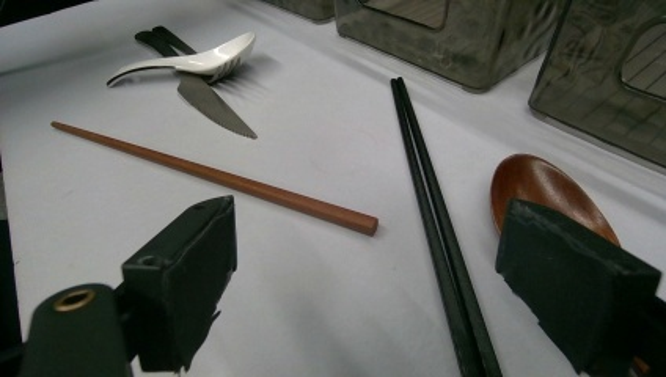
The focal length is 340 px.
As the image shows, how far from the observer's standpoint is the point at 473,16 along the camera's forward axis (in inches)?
7.47

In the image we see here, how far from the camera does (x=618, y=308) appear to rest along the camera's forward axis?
0.060m

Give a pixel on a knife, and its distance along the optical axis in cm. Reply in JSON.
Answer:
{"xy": [212, 107], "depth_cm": 24.0}

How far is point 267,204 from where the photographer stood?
0.572 feet

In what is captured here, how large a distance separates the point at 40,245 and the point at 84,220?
22 mm

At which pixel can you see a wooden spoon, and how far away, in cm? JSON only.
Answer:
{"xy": [542, 192], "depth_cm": 13.8}

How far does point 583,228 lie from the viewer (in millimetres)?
73

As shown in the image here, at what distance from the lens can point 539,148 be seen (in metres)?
0.178

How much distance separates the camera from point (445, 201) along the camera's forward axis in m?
0.162

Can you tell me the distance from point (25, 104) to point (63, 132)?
7.4cm

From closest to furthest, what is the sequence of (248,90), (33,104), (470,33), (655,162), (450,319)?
(450,319) < (655,162) < (470,33) < (248,90) < (33,104)

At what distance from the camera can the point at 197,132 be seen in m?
0.224

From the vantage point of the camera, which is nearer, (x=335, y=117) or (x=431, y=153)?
(x=431, y=153)

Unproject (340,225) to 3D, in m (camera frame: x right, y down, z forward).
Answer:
(0.004, 0.017, 0.160)

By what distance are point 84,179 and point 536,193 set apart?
24.4 cm

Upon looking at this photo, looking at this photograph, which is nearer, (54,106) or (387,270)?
(387,270)

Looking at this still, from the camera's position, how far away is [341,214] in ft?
0.521

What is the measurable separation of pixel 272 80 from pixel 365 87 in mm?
72

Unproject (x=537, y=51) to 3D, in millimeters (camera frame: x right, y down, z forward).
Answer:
(140, -94, 230)

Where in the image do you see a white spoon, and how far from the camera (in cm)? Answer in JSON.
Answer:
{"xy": [195, 62], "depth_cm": 26.4}
